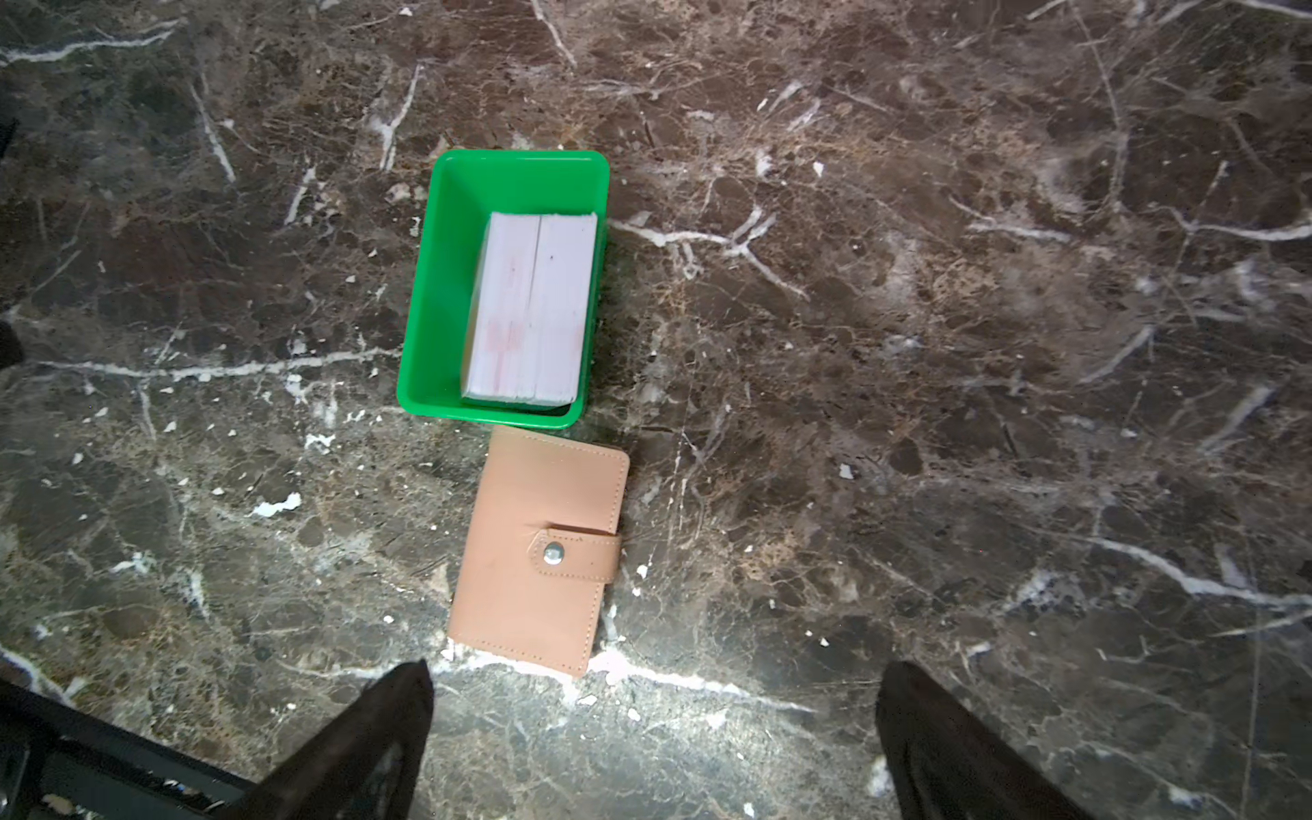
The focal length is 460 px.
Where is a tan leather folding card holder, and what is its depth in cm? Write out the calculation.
Location: (540, 565)
Edge pixels: (468, 534), (616, 567)
Size in the image = √((616 − 468)² + (567 − 534)²) = 152 px
Physical size ≈ 7.9 cm
Depth = focal length × physical size / size in the image = 460 × 7.9 / 152 = 23.9 cm
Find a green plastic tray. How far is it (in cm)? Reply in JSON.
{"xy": [480, 180], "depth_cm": 24.6}
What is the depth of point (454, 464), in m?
0.264
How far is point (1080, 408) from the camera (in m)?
0.226
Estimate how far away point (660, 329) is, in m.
0.259
